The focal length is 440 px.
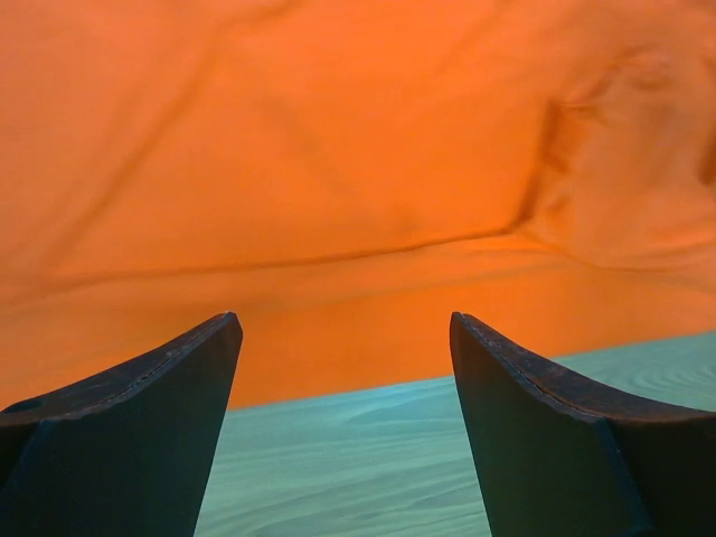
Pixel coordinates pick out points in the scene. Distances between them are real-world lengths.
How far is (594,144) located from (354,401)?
264 mm

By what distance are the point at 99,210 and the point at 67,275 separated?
3.7 centimetres

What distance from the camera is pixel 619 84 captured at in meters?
0.336

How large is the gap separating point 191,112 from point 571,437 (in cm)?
24.0

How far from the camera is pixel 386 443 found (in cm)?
30.1

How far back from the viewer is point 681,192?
0.375 meters

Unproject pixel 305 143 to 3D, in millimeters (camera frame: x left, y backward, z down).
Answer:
(33, -259, -78)

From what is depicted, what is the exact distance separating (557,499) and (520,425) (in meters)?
0.016

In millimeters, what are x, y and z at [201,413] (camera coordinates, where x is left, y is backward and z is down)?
(42, -115, 37)

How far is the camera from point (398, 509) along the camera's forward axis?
0.309 metres

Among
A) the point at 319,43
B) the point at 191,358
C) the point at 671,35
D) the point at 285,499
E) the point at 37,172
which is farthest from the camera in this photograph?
the point at 671,35

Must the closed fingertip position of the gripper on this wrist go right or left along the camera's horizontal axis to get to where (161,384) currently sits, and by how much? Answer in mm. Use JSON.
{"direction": "left", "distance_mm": 36}

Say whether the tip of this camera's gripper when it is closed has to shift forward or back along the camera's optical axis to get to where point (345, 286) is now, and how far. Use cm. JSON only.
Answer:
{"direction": "forward", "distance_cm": 12.6}

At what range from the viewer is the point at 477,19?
0.289m

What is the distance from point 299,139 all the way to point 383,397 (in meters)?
0.175

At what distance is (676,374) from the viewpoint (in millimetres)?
397

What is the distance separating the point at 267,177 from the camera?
0.254 m

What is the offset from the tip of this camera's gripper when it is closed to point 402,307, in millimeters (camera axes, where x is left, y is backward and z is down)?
(-33, -140, 5)

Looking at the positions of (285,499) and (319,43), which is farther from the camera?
(285,499)

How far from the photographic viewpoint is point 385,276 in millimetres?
284

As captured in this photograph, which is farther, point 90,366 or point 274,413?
point 274,413

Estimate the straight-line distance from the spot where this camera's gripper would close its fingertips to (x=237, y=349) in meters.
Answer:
0.038

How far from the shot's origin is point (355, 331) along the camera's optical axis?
28.1cm

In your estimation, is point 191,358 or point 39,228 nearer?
point 191,358

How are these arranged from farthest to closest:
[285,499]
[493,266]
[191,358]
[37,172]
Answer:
[493,266] → [285,499] → [37,172] → [191,358]

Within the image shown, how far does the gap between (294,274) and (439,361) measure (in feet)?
0.396

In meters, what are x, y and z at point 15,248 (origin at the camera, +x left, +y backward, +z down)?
(0.173, -0.216, -0.013)
